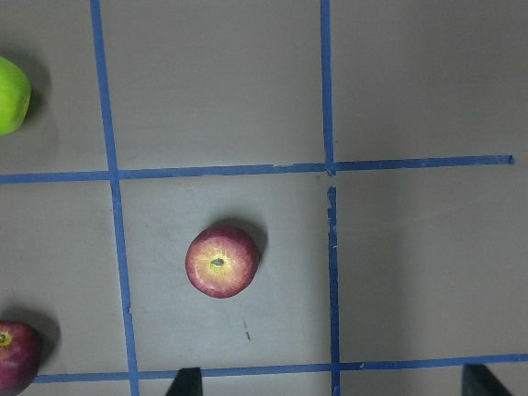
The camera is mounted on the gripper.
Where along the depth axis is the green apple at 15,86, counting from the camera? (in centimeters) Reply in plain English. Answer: Looks like 40.6 centimetres.
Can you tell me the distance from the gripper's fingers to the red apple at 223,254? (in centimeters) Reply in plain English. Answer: Looks like 27.7 centimetres.
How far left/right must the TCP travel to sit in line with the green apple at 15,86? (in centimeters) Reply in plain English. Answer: It's 28.3 centimetres to the left.
